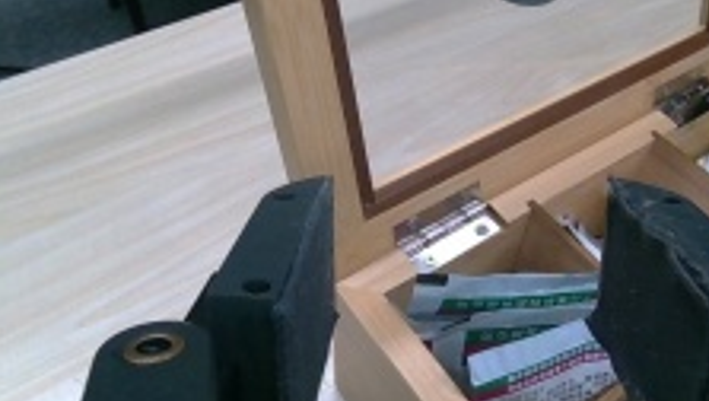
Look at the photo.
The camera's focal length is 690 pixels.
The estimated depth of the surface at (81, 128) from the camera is 381 mm.
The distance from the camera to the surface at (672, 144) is 285 mm.
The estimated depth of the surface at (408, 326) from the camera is 215 mm.
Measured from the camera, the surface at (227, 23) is 446 mm away.
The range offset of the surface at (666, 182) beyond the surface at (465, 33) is 44 mm.
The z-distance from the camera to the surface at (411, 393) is 205 mm.
